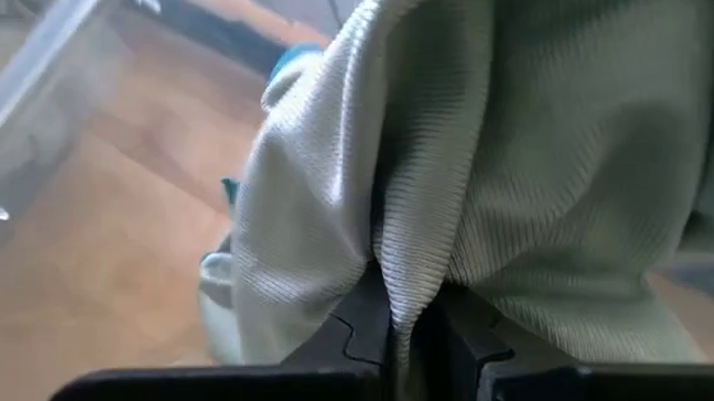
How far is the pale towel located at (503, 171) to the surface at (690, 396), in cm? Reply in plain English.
Straight-line distance, the pale towel located at (503, 171) to the surface at (690, 396): 6.6 cm.
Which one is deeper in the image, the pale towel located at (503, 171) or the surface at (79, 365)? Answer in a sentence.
Of the surface at (79, 365) and the pale towel located at (503, 171), the one farther from the camera is the surface at (79, 365).
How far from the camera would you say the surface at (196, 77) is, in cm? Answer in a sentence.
The depth of the surface at (196, 77) is 29.6 cm.
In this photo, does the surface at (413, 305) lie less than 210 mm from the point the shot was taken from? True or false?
True.
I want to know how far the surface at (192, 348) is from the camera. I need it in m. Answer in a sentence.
From where the picture was taken, the surface at (192, 348) is about 0.251 m away.
